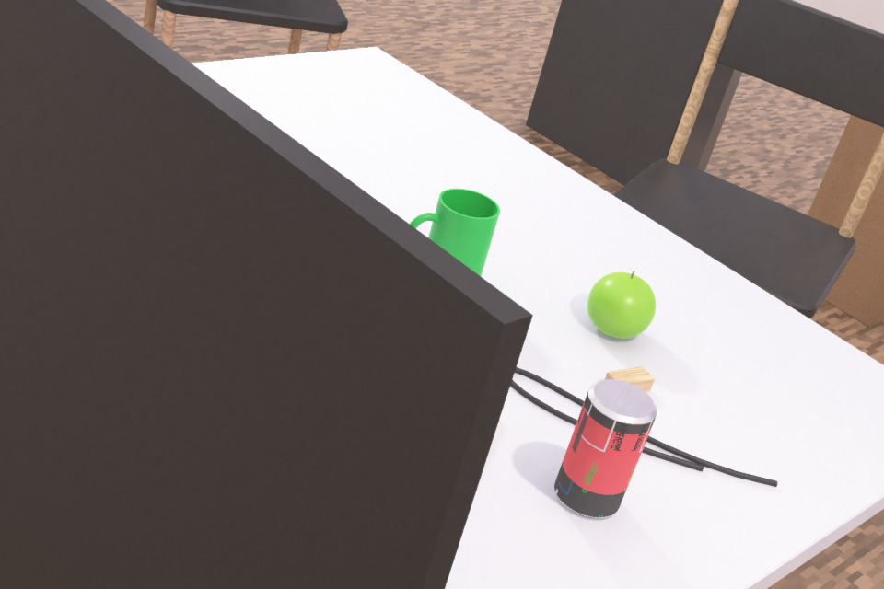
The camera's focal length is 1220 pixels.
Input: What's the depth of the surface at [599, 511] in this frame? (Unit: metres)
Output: 1.15 metres.
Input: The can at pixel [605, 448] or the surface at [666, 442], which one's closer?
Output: The can at pixel [605, 448].
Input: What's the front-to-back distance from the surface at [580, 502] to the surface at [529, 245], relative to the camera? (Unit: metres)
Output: 0.47 metres.
